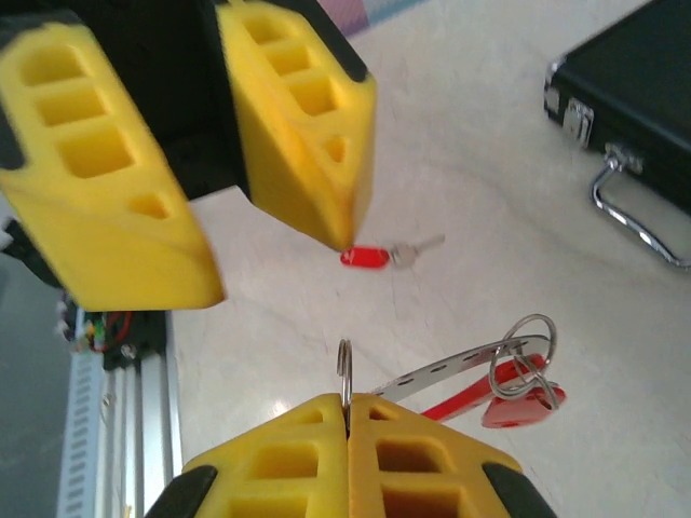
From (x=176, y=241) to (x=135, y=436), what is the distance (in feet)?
1.301

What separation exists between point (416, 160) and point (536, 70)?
0.540 feet

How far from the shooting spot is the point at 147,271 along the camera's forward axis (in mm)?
72

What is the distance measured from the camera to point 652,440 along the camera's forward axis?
10.47 inches

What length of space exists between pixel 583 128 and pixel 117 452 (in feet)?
1.650

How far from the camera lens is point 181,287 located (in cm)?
7.3

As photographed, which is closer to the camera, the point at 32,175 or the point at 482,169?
the point at 32,175

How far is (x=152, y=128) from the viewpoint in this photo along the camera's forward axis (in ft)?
0.418

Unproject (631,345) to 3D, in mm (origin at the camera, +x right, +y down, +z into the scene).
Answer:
(205, 60, 296)

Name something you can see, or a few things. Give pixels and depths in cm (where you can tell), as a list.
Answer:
- table [464, 161]: 42.4 cm
- keyring [505, 392]

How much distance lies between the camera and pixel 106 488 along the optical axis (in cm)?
37.1

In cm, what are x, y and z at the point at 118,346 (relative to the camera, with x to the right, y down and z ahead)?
(-22.7, 8.8, 43.1)

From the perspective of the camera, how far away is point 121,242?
0.069 metres

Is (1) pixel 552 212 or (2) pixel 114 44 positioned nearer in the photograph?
(2) pixel 114 44

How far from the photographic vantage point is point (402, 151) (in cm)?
45.8

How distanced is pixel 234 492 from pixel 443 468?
1.27 inches

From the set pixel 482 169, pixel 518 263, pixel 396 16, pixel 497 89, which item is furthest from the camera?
pixel 396 16

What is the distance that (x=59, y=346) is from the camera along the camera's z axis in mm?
482
